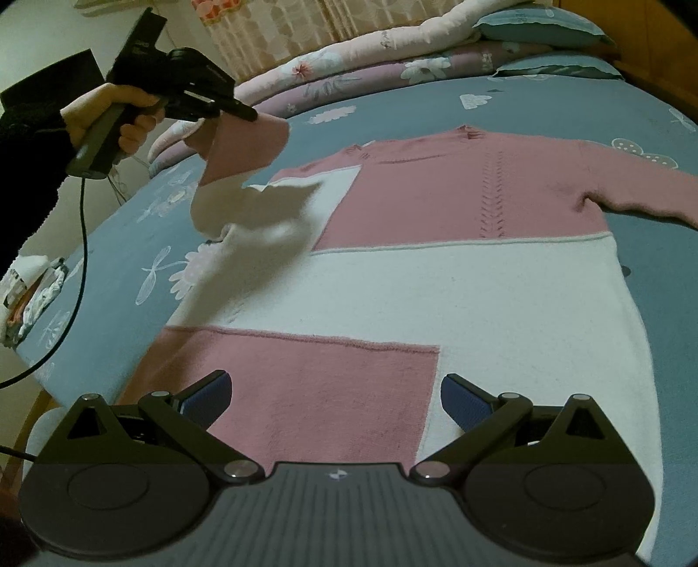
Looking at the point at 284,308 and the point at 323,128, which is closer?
the point at 284,308

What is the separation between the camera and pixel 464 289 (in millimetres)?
223

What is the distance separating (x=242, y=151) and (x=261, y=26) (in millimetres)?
2577

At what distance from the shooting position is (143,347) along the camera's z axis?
33.0 cm

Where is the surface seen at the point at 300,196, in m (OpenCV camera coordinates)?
(-0.052, -0.142, 0.432)

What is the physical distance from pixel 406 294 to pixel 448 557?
213 millimetres

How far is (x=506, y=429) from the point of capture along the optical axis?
0.225 feet

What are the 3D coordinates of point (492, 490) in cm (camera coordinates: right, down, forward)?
(2.8, 3.4, 4.6)

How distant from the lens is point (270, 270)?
0.328m

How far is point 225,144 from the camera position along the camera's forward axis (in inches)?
13.59

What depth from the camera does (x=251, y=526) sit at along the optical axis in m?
0.041

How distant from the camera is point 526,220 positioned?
0.805 ft

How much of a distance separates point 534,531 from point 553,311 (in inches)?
7.35

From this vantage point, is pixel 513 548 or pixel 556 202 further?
pixel 556 202

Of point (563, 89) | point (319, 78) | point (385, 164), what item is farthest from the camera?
point (319, 78)

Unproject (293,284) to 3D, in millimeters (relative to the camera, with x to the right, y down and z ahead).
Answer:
(-41, -15, 298)

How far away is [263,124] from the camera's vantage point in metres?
0.362

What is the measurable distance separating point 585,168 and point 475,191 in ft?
0.454

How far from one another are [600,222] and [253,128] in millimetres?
391

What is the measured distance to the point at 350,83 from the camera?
906mm

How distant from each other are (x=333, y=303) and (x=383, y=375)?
8.2 cm

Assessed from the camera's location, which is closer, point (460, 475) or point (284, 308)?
point (460, 475)

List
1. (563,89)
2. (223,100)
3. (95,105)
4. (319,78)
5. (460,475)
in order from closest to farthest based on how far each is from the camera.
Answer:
1. (460,475)
2. (95,105)
3. (223,100)
4. (563,89)
5. (319,78)
